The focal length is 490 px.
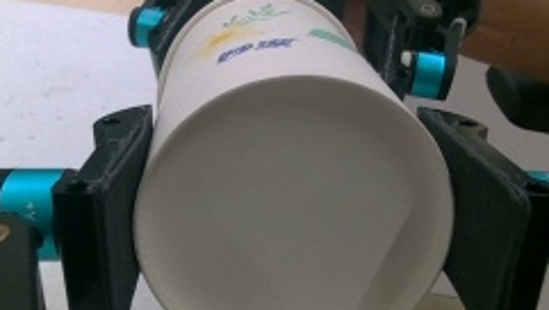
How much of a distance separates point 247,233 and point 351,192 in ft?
0.06

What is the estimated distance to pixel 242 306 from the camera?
0.09m

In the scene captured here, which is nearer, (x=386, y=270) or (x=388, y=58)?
(x=386, y=270)

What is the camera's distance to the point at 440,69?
0.16 metres

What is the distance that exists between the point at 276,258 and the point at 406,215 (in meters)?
0.02

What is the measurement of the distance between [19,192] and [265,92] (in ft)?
0.15

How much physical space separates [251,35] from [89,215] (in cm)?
4.7

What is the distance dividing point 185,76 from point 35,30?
16.46 inches

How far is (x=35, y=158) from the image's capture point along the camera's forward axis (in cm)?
30.8

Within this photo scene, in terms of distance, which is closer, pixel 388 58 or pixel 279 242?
pixel 279 242

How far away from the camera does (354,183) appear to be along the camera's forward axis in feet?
0.28

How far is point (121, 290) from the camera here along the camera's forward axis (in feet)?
0.27

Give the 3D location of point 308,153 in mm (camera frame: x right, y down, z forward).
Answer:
(6, 0, 83)

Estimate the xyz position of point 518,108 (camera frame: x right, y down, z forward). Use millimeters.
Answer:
(176, -34, 370)

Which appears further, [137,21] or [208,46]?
[137,21]

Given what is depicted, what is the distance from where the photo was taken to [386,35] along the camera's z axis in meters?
0.19

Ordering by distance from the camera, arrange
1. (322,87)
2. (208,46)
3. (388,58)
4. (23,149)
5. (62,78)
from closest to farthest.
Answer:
1. (322,87)
2. (208,46)
3. (388,58)
4. (23,149)
5. (62,78)

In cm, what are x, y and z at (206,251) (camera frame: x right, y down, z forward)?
(-1.2, 1.7, 8.7)

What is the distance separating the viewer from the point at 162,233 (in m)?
0.09

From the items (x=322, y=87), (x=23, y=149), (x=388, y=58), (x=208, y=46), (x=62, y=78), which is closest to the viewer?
(x=322, y=87)

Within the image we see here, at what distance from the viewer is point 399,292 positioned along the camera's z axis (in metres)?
0.09

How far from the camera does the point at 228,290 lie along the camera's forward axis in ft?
0.29
